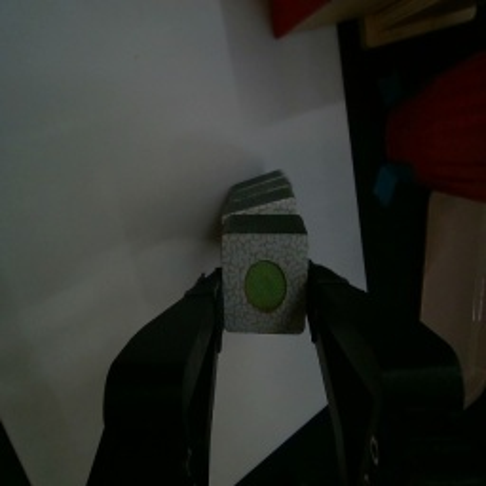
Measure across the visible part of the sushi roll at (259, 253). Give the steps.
Physical size ≈ 3.5 cm
Edge pixels: (221, 253), (306, 253)
Size in pixels = 306 - 221 = 85 px
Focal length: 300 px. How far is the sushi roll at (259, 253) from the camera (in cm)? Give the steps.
Distance from the camera = focal length · physical size / size in pixels = 300 · 3.5 / 85 = 12.4 cm
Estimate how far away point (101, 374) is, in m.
0.19
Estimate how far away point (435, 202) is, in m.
0.32
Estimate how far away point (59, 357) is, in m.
0.18
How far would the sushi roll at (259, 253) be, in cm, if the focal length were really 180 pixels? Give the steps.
Distance from the camera = focal length · physical size / size in pixels = 180 · 3.5 / 85 = 7.4 cm
